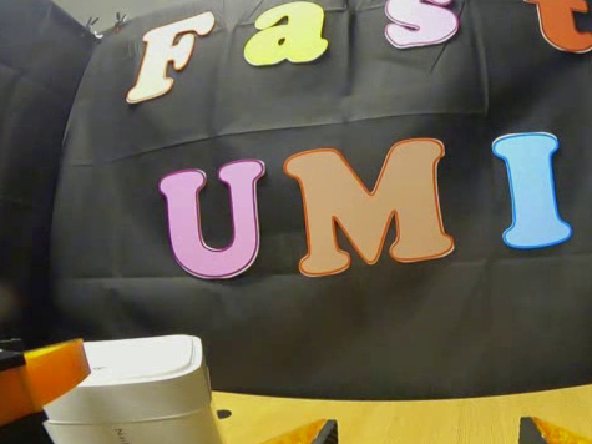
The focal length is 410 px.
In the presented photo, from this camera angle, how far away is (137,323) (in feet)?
3.491

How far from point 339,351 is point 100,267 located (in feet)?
2.426

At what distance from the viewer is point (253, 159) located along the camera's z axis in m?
0.990

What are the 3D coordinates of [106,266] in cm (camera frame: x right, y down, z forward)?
(-56.1, 11.8, 109.7)

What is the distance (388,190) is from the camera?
906 millimetres

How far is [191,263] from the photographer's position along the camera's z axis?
1009mm

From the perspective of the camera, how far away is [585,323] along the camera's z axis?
0.746 metres

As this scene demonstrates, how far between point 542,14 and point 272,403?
135.4 cm

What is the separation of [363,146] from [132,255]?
684 mm

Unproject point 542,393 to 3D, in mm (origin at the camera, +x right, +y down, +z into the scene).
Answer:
(525, 423, 705)

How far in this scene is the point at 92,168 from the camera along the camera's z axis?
1126mm

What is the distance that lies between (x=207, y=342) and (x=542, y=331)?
2.710ft

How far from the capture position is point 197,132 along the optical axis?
39.86 inches

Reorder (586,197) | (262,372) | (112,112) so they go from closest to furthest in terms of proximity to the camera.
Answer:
(586,197) < (262,372) < (112,112)

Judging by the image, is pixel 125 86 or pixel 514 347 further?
pixel 125 86

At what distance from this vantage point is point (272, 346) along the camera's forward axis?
0.955 m

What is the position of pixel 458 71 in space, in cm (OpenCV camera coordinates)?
(35.8, -42.4, 87.8)

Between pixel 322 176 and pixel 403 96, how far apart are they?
0.936ft

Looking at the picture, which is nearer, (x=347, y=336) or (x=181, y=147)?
(x=347, y=336)

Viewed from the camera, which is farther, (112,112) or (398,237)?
(112,112)

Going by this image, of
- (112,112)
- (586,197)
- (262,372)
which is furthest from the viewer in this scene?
(112,112)

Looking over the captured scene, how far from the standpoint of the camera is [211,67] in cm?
103.2

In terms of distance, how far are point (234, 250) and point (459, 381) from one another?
635 mm
